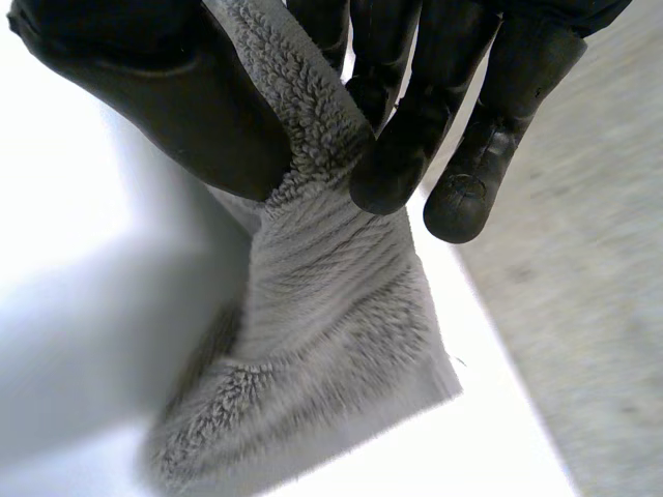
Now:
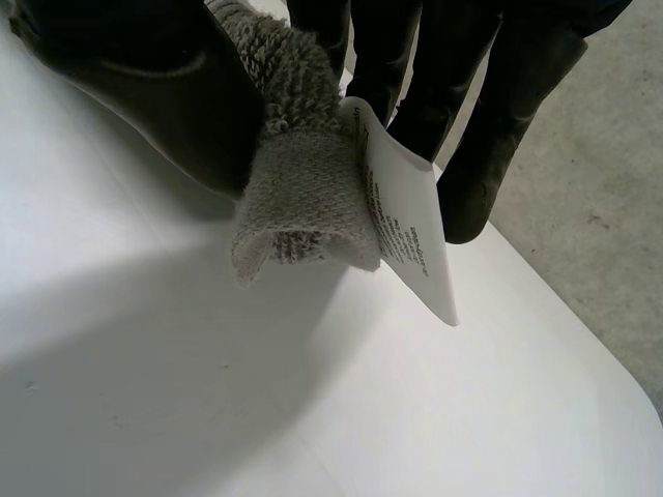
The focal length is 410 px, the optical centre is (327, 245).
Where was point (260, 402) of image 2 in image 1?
out of view
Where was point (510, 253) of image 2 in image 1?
[526, 414]
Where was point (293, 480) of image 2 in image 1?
out of view
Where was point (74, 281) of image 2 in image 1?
out of view
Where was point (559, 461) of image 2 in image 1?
out of view
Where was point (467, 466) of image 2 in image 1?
out of view
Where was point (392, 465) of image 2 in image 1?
out of view
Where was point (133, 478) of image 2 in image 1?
out of view
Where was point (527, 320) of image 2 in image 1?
out of view
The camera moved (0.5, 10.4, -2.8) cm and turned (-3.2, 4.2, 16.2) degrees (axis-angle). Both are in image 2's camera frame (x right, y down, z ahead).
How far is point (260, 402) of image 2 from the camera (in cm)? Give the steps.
In image 1: out of view, so can't triangulate
Estimated depth ≈ 15.8 cm
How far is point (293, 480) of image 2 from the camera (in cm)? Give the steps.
In image 1: out of view, so can't triangulate
Estimated depth ≈ 14.5 cm
